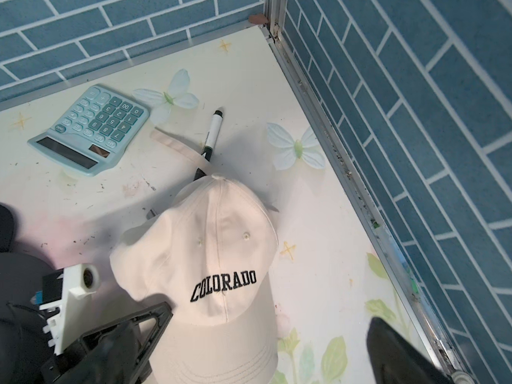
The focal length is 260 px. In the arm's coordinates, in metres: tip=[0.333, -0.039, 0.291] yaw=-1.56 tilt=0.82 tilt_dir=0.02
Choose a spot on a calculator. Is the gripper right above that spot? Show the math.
Calculator: at (88, 140)
Where the gripper would land: (247, 299)
Error right in the picture ≈ -0.259 m
Error up in the picture ≈ 0.219 m
Picture right, in the arm's axes = (cos(yaw), sin(yaw)) = (cos(-1.56), sin(-1.56)) = (0.011, -1.000)
Picture up, in the arm's axes = (-sin(yaw), cos(yaw)) = (1.000, 0.011)
Move = error right * picture right + error up * picture up = -0.259 * (0.011, -1.000) + 0.219 * (1.000, 0.011) = (0.216, 0.261) m
New position = tip + move = (0.333, -0.039) + (0.216, 0.261) = (0.549, 0.222) m
Length of the move = sqrt(0.216^2 + 0.261^2) = 0.339 m
Lined up (within 0.02 m)? 0.339 >= 0.02, so no
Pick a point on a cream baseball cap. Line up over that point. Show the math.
Cream baseball cap: at (197, 255)
Where the gripper would land: (247, 299)
Error right in the picture ≈ -0.057 m
Error up in the picture ≈ 0.044 m
Picture right, in the arm's axes = (cos(yaw), sin(yaw)) = (cos(-1.56), sin(-1.56)) = (0.011, -1.000)
Picture up, in the arm's axes = (-sin(yaw), cos(yaw)) = (1.000, 0.011)
Move = error right * picture right + error up * picture up = -0.057 * (0.011, -1.000) + 0.044 * (1.000, 0.011) = (0.043, 0.057) m
New position = tip + move = (0.333, -0.039) + (0.043, 0.057) = (0.376, 0.018) m
Length of the move = sqrt(0.043^2 + 0.057^2) = 0.071 m
Lined up before moving (within 0.02 m)? 0.071 >= 0.02, so no
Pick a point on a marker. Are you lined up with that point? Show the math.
Marker: at (217, 116)
Where the gripper would land: (247, 299)
Error right in the picture ≈ -0.054 m
Error up in the picture ≈ 0.273 m
Picture right, in the arm's axes = (cos(yaw), sin(yaw)) = (cos(-1.56), sin(-1.56)) = (0.011, -1.000)
Picture up, in the arm's axes = (-sin(yaw), cos(yaw)) = (1.000, 0.011)
Move = error right * picture right + error up * picture up = -0.054 * (0.011, -1.000) + 0.273 * (1.000, 0.011) = (0.272, 0.057) m
New position = tip + move = (0.333, -0.039) + (0.272, 0.057) = (0.605, 0.018) m
Length of the move = sqrt(0.272^2 + 0.057^2) = 0.278 m
Lined up (within 0.02 m)? 0.278 >= 0.02, so no
